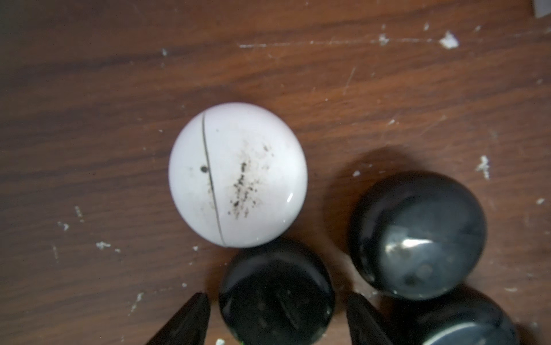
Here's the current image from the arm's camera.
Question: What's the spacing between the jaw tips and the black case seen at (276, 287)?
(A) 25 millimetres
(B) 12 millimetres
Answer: (A)

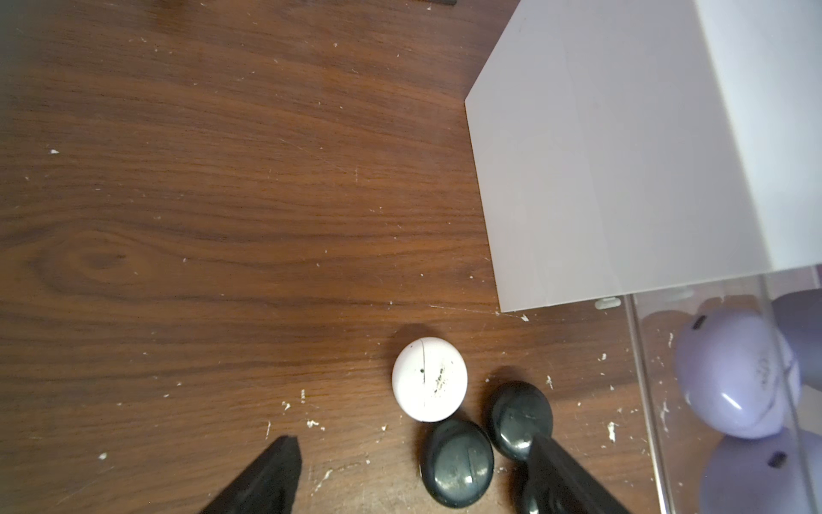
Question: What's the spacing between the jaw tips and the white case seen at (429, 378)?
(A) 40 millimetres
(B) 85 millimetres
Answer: (B)

